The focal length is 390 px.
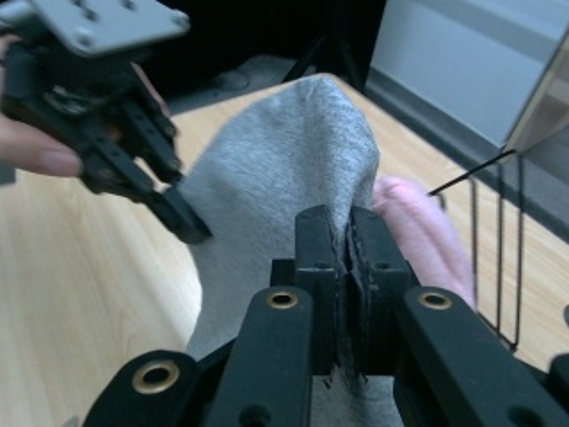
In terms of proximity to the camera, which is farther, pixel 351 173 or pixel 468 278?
pixel 468 278

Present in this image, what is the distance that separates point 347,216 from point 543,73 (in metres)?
1.452

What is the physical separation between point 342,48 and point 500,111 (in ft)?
2.111

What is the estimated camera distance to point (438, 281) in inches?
8.48

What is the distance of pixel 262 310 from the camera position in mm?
68

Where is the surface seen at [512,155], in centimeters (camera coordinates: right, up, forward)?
(91.3, 23.1, 149.0)

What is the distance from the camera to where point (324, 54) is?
5.129 ft

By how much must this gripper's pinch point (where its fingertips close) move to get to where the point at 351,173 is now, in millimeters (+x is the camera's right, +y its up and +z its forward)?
(5, 20, 0)

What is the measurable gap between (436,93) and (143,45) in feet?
5.294

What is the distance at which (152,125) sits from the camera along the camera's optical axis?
0.237 meters

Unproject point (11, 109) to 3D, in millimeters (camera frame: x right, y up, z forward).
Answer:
(-133, 51, 193)

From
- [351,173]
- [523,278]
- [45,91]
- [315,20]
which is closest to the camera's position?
[351,173]

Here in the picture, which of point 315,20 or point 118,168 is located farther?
point 315,20

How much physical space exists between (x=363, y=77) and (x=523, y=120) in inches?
25.29

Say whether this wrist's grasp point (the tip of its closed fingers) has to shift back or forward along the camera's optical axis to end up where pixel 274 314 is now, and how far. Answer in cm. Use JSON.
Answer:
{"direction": "back", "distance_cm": 4.5}

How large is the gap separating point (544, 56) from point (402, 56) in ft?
1.928

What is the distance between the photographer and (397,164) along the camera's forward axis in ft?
1.764

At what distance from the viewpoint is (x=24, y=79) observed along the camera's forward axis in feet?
0.633

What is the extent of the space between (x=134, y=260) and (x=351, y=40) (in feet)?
4.596

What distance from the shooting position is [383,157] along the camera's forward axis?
0.548 metres

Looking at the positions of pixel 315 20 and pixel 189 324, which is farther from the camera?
pixel 315 20

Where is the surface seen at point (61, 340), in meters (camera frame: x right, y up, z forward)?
(-0.200, -0.114, 0.353)

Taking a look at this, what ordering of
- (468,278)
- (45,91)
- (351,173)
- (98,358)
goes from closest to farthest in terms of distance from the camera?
(351,173) < (45,91) < (468,278) < (98,358)

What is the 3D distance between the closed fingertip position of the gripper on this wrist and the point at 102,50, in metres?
0.140

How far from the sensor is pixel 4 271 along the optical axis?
39.9 cm

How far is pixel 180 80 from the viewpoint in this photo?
1.519m

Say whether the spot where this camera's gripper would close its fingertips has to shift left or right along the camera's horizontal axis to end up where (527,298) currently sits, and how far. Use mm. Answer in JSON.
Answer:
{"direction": "right", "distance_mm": 246}
